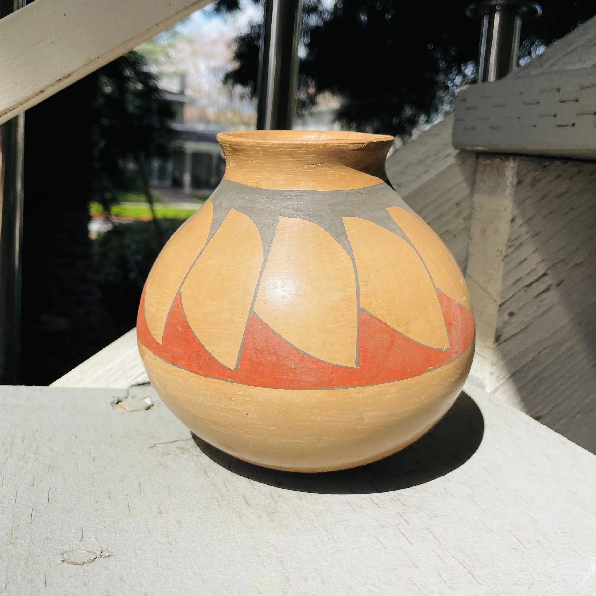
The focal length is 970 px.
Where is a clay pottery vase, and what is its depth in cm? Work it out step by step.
Position in the image: (306, 307)
Edge pixels: (273, 130), (335, 469)
Apparent size = sqrt((335 - 273)^2 + (469 - 130)^2) = 345 px
Physical size ≈ 16.5 cm
Depth = focal length * physical size / apparent size = 970 * 16.5 / 345 = 46.4 cm
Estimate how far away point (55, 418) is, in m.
0.567
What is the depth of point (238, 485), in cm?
50.1
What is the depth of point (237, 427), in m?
0.465
